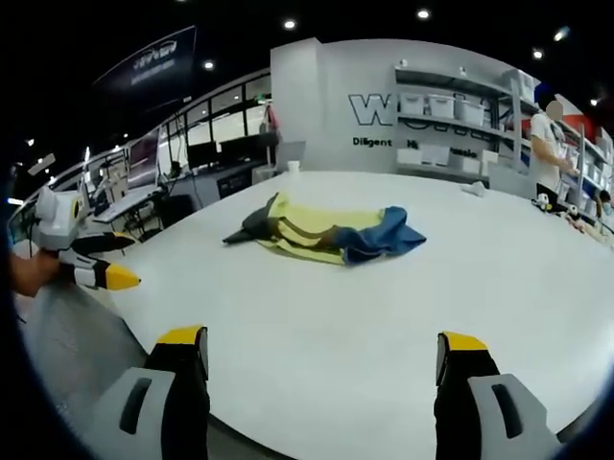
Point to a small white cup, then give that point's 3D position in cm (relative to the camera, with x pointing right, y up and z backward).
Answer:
[293,166], at (-14.1, 40.7, -106.8)

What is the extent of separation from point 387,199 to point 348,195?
0.439 ft

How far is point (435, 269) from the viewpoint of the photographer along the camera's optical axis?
294 mm

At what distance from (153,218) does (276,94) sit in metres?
3.308

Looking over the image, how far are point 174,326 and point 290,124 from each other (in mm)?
2807

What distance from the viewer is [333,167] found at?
2.752 m

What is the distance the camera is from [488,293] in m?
0.220

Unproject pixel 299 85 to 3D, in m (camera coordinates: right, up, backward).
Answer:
(-0.252, 2.069, -2.144)

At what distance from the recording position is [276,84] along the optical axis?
2198 millimetres

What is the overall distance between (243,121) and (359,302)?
4.206 m

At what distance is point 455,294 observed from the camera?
0.776ft

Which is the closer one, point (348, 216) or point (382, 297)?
point (382, 297)

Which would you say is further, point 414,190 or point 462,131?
point 462,131

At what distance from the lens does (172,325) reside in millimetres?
209

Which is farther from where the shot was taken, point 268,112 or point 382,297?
point 268,112

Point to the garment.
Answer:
(326, 230)

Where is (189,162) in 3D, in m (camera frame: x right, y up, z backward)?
(-1.814, 1.087, -2.285)

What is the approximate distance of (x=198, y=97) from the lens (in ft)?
10.503

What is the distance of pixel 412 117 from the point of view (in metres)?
1.627
